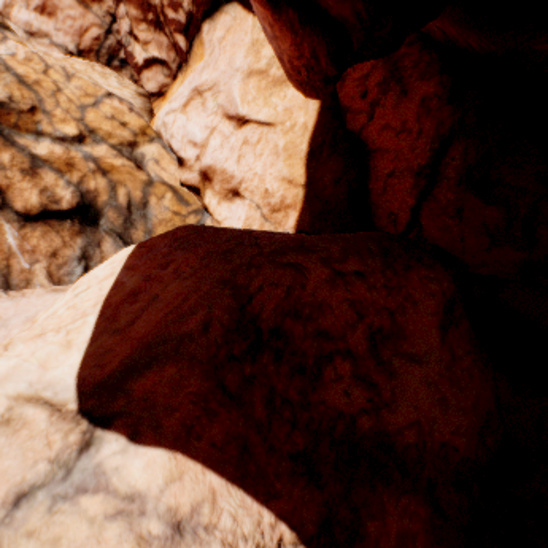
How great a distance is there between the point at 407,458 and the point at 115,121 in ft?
61.7

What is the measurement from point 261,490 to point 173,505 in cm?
59

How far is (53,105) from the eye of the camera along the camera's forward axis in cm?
1770

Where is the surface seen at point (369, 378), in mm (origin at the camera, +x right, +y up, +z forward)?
(674, -733, 3844)

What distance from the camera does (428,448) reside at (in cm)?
396

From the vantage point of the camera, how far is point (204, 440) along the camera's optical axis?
9.23 feet

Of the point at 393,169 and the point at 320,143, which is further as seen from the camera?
the point at 320,143

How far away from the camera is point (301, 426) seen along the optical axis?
3323mm

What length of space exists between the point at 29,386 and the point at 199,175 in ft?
57.9

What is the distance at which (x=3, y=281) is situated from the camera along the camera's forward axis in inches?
550

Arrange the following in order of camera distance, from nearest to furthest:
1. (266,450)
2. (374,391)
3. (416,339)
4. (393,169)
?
(266,450), (374,391), (416,339), (393,169)

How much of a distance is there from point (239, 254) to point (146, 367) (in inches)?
38.6

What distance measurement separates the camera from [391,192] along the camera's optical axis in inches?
698

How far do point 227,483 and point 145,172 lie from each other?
700 inches

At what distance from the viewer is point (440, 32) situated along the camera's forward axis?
1486 cm

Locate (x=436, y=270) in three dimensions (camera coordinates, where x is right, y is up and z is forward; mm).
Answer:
(1326, 51, 4346)

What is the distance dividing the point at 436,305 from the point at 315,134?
1559 centimetres

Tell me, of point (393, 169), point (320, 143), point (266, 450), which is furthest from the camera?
point (320, 143)

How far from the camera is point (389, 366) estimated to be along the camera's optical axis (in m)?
3.98

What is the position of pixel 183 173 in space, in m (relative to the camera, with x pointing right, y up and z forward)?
(-3.69, 4.11, 20.05)

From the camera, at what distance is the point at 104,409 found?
2752 mm

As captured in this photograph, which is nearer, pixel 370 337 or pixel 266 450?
pixel 266 450

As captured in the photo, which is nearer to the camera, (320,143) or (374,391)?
(374,391)
